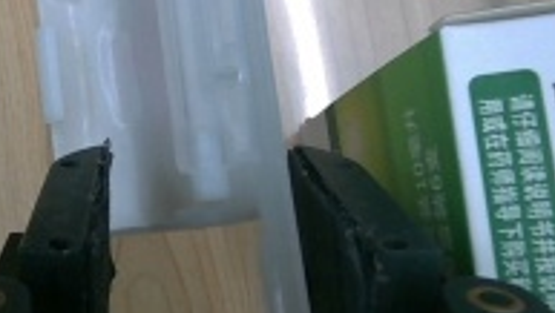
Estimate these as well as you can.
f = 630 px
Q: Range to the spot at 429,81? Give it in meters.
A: 0.089 m
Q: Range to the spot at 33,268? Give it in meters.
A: 0.069 m
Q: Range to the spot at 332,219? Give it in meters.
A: 0.082 m
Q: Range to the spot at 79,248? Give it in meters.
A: 0.070 m
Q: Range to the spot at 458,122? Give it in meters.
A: 0.084 m
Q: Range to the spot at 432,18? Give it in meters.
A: 0.187 m
